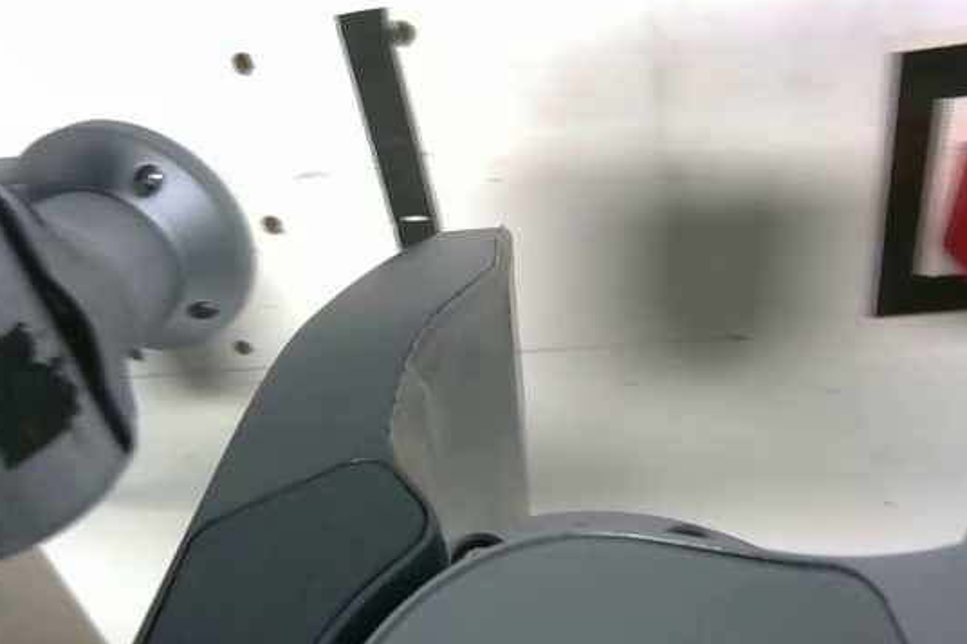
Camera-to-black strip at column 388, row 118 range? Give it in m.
0.271

